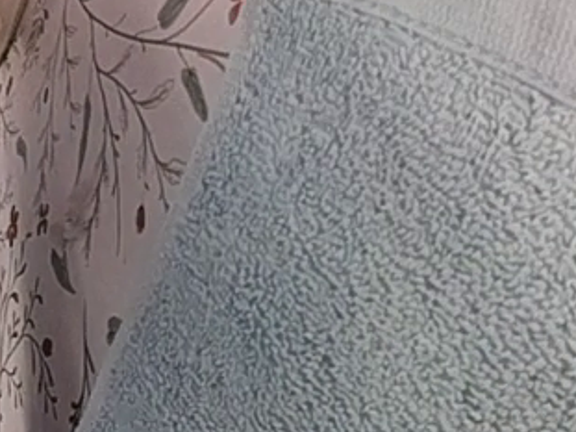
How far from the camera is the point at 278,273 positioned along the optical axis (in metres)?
0.137

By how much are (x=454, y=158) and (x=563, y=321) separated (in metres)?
0.035

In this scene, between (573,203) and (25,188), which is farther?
(25,188)

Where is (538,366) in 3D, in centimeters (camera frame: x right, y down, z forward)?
(3.8, 2.2, 8.9)

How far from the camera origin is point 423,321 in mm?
107

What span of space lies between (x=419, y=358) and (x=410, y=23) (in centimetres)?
6.5

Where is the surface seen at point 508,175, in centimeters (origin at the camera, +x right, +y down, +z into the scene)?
(3.5, -0.7, 9.7)

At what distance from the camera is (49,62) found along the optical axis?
0.281 meters

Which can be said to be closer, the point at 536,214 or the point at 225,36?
the point at 536,214

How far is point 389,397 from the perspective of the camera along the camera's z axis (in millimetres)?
109

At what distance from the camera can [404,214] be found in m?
0.113

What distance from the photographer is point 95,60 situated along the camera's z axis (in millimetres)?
234

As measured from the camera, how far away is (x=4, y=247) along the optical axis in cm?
29.2

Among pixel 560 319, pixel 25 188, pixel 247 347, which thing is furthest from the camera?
pixel 25 188

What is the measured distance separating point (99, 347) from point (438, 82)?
0.447 ft

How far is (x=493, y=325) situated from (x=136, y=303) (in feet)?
0.369

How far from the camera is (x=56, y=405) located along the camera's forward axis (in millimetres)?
217

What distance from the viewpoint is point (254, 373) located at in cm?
13.6

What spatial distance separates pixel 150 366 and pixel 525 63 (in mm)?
122

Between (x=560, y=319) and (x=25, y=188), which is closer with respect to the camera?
(x=560, y=319)

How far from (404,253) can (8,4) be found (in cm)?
32.0

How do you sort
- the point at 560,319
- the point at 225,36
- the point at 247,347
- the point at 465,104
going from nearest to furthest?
the point at 560,319, the point at 465,104, the point at 247,347, the point at 225,36

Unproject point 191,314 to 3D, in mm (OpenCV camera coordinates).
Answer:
(-24, 25, 157)
